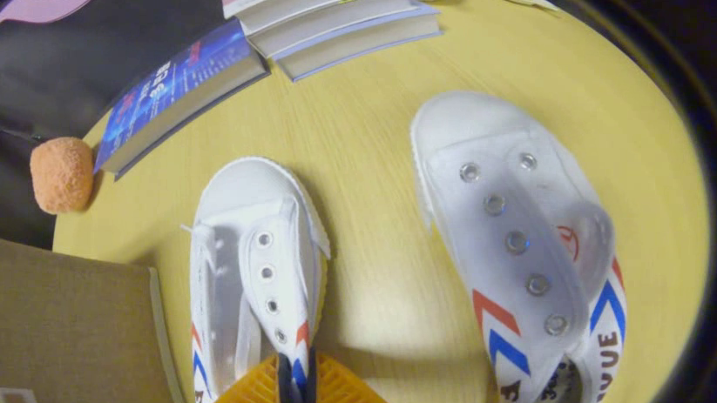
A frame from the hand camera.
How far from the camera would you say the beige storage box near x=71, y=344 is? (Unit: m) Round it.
0.09
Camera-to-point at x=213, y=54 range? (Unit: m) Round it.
0.26
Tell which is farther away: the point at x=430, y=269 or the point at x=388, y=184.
point at x=388, y=184
